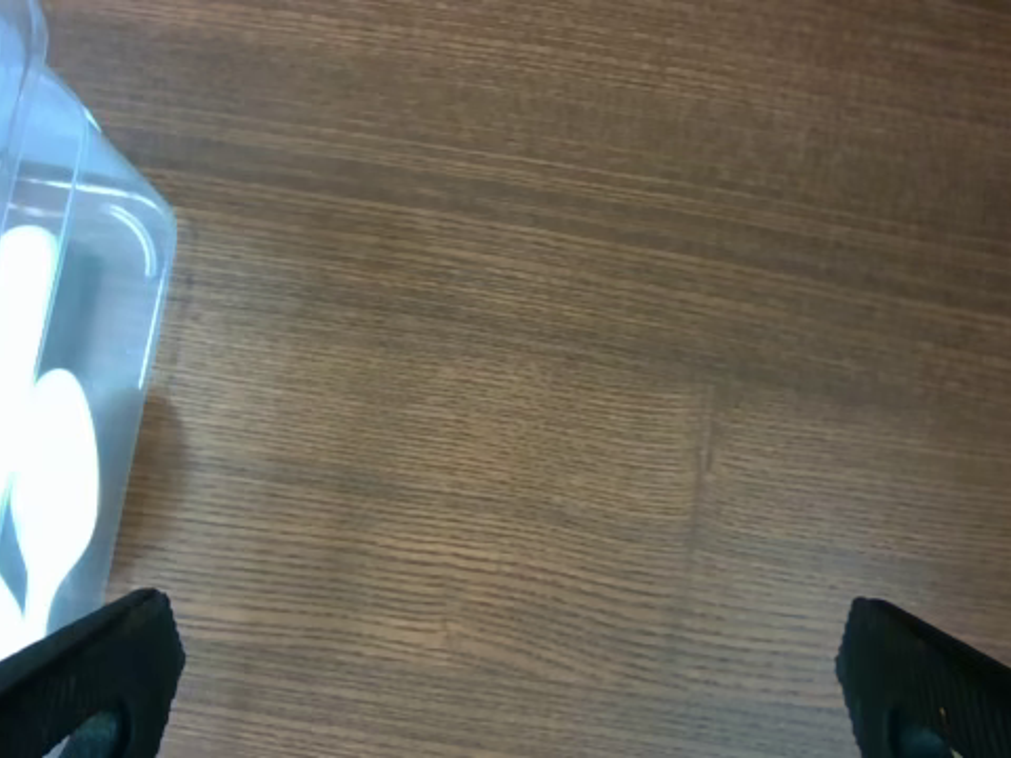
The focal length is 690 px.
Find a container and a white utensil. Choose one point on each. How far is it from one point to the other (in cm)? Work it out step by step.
Container: at (43, 272), depth ~ 21.5 cm
White utensil: at (57, 462), depth ~ 19.8 cm
Offset in the image plane ~ 6.0 cm
Depth offset = 21.5 - 19.8 = 1.7 cm
Total distance = sqrt(offset in the image plane**2 + depth offset**2) = sqrt(6.0**2 + 1.7**2) = 6.2 cm
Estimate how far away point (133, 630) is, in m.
0.084
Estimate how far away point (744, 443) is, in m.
0.231
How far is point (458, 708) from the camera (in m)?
0.215
